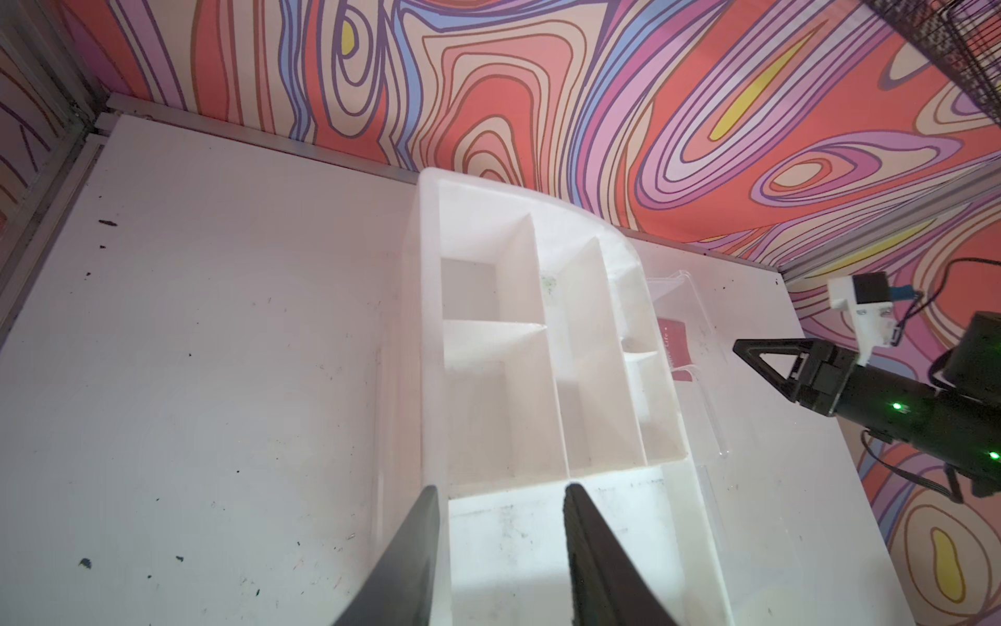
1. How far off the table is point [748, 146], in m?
0.182 m
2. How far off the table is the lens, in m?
0.392 m
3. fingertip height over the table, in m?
0.292 m
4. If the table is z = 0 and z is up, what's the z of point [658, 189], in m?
0.073 m
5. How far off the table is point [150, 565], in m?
0.000 m
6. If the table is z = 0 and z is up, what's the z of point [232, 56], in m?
0.067 m
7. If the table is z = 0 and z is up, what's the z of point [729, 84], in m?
0.235 m
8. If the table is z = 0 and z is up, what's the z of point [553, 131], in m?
0.105 m
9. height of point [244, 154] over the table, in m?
0.000 m
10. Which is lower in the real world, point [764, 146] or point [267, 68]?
point [267, 68]
